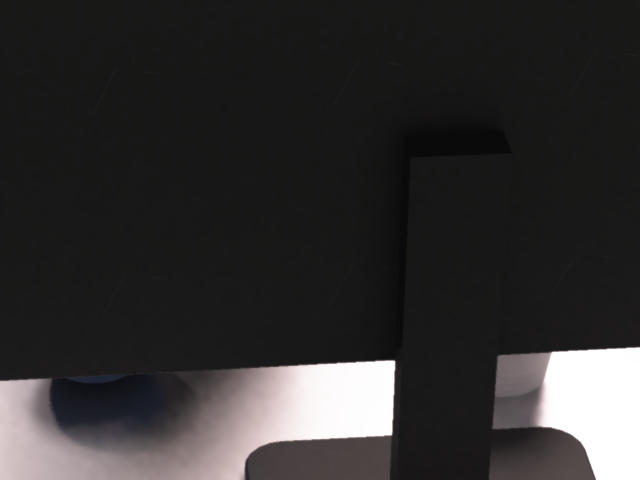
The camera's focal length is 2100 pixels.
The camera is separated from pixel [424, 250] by 45.2in.
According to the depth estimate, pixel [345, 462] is 52.4in from the camera.
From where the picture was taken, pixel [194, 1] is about 42.7in away.
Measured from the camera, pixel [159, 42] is 43.1in away.
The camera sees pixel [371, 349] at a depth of 47.7in.
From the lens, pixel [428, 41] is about 43.7in away.
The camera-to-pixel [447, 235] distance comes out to 45.1in.
